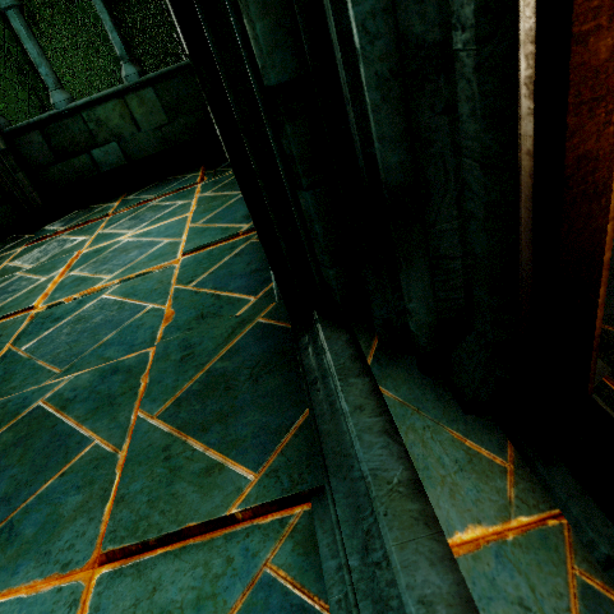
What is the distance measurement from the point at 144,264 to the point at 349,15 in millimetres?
2659

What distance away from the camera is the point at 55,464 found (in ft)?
5.09

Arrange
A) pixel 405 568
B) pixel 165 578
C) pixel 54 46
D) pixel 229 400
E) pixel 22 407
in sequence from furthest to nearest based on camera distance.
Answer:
pixel 54 46 > pixel 22 407 > pixel 229 400 > pixel 165 578 > pixel 405 568

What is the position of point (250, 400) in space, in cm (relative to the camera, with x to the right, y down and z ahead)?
(-21, 34, 149)

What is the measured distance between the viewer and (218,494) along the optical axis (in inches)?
47.2

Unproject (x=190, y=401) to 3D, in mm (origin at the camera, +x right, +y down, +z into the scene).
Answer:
(-457, 372, 1582)

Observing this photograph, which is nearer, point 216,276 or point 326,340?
point 326,340

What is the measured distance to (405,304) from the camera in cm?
108

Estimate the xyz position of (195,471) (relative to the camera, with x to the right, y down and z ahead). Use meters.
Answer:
(-0.36, 0.53, 1.29)

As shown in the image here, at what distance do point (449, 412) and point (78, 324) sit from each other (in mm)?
2418

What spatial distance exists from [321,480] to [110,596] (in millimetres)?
638

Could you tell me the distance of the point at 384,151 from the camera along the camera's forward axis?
84 cm

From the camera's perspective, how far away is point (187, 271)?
274cm

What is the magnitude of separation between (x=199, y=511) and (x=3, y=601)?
62 cm

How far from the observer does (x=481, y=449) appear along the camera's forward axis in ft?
3.12

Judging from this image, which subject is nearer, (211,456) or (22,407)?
(211,456)

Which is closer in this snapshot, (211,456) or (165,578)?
(165,578)

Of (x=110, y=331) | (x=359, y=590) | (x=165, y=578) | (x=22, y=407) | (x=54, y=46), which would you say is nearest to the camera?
(x=359, y=590)

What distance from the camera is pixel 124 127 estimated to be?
5.28 m

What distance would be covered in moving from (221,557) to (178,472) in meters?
0.33

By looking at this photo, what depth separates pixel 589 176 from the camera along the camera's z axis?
0.62 m

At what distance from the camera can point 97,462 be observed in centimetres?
149

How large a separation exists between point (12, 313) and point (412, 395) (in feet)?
10.3
